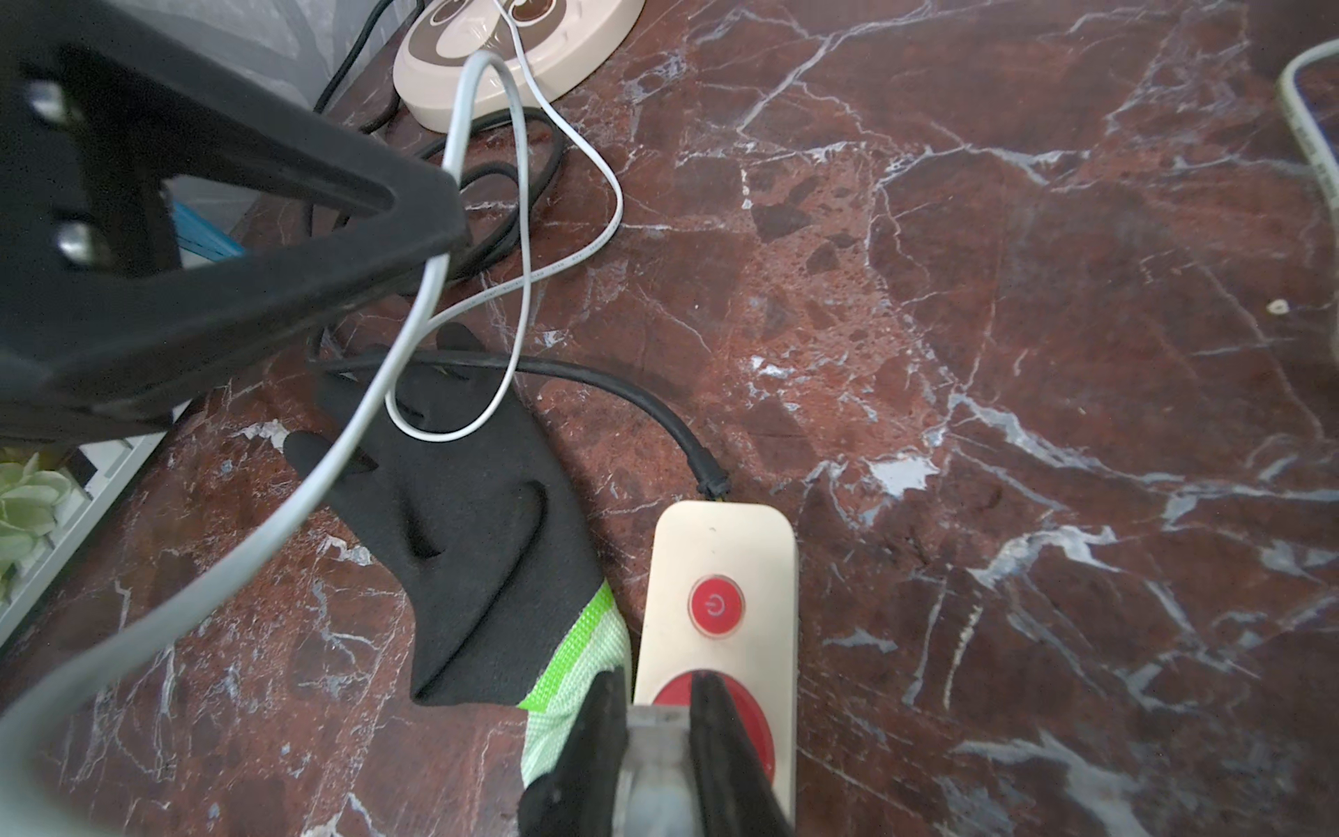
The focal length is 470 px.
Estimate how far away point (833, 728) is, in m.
0.148
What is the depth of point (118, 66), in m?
0.082
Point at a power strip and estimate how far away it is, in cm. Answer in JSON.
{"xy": [717, 551], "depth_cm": 15.1}
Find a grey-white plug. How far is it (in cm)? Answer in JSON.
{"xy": [655, 755], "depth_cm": 7.2}
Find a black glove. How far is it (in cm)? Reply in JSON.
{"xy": [470, 522], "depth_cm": 20.2}
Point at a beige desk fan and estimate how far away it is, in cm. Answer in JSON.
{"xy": [506, 38], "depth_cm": 33.4}
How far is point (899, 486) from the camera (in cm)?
17.0
